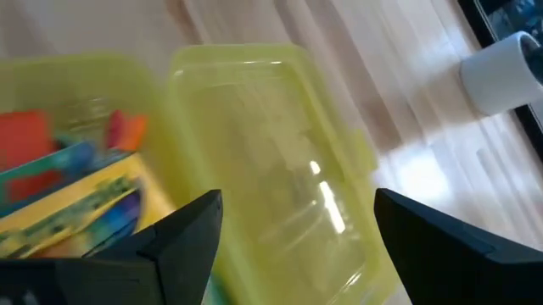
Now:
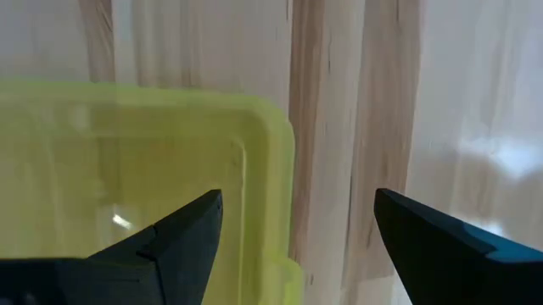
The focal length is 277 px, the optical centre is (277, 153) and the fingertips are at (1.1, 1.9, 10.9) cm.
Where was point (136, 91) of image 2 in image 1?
[215, 48]
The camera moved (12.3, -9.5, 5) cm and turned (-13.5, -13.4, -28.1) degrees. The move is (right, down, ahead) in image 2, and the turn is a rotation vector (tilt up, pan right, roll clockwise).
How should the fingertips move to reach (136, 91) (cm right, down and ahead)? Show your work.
Match in image 1: (215, 48)
Lens distortion: small
Without the rotation = (215, 48) rotated by (13.5, 13.4, 28.1) degrees = (356, -36)
Parallax in x = 356 - 136 = 220 px
Pixels from centre = 356 - 277 = 79 px
Depth = (focal length * move right - pixels from centre * move ahead) / parallax = (277 * 12.3 - 79 * 5) / 220 = (3407.1 - 395) / 220 = 3012.1 / 220 = 13.7 cm
Right of the camera = (x - centre x) * depth / focal length = (136 - 277) * 13.7 / 277 = -7.0 cm
Down from the camera = (y - centre y) * depth / focal length = (91 - 153) * 13.7 / 277 = -3.1 cm
From the fingertips = (right, down, depth) - fingertips = (-7.0, -3.1, 13.7) - (1.1, 1.9, 10.9) = (-8.1, -5.0, 2.8) cm
Between the fingers? no
